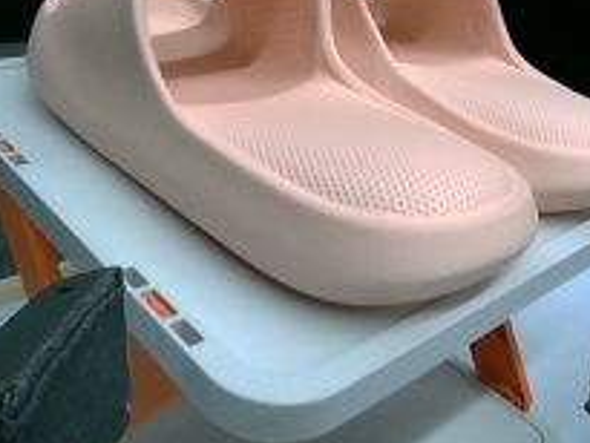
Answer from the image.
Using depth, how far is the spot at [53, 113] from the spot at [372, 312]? 158 mm
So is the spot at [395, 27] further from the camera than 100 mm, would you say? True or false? true
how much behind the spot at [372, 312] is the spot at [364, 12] 98 mm
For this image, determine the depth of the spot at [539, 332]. 444 mm
